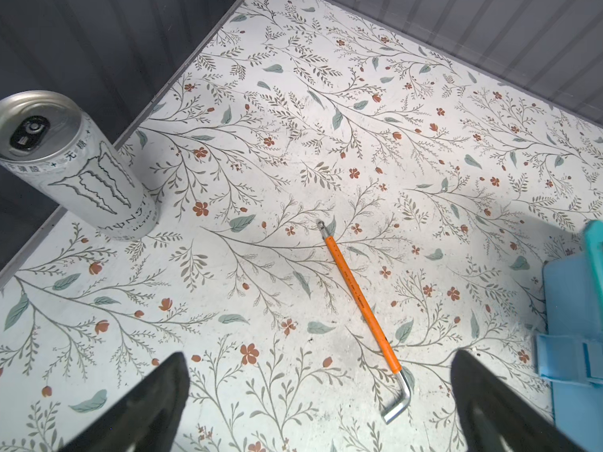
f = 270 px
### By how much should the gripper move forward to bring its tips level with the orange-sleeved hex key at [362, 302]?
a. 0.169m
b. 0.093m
a. 0.169m

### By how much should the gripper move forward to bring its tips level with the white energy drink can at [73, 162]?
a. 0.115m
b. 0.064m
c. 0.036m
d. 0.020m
a. 0.115m

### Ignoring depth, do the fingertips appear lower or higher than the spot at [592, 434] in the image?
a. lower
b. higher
b. higher

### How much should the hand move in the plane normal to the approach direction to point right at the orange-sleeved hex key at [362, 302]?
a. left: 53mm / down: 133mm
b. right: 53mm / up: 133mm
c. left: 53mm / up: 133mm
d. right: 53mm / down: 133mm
d. right: 53mm / down: 133mm

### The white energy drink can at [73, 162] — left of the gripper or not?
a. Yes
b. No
a. Yes

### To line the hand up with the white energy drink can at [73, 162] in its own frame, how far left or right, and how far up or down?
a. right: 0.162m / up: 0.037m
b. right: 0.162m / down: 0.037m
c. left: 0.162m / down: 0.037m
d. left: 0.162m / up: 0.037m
d. left: 0.162m / up: 0.037m

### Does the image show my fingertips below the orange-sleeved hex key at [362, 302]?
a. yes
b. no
a. yes

